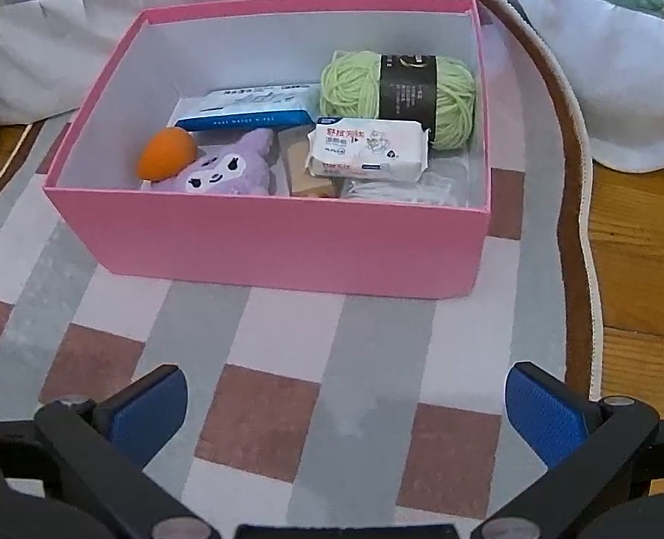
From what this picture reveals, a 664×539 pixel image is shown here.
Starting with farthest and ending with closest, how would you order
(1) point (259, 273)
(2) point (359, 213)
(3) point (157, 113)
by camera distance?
1. (3) point (157, 113)
2. (1) point (259, 273)
3. (2) point (359, 213)

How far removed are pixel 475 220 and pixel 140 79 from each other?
304 mm

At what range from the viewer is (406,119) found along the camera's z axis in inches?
15.39

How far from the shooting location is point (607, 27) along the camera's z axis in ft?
1.08

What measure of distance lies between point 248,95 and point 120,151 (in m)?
0.12

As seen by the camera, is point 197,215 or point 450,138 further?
point 450,138

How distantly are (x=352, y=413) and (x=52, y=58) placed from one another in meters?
0.43

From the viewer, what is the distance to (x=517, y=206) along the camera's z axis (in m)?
0.41

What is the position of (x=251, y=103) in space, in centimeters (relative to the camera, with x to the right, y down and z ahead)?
(-6.6, -13.3, 43.2)

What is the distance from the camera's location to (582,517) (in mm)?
61

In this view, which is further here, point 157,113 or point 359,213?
point 157,113

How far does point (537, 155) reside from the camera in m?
0.42

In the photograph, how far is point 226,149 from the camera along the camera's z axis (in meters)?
0.41

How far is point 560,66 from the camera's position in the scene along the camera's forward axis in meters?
0.37

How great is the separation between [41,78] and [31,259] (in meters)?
0.19

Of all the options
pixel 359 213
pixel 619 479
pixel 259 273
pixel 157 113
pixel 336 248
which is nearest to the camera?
pixel 619 479

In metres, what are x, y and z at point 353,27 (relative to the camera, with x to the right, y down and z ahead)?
(0.016, -0.190, 0.408)

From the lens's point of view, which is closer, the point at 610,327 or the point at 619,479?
the point at 619,479

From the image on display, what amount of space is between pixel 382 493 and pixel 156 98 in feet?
1.21

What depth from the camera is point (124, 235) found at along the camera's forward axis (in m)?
0.35

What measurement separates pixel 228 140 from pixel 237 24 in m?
0.10

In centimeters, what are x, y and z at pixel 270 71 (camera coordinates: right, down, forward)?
(-5.5, -17.3, 46.4)

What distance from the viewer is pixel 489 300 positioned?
0.37m
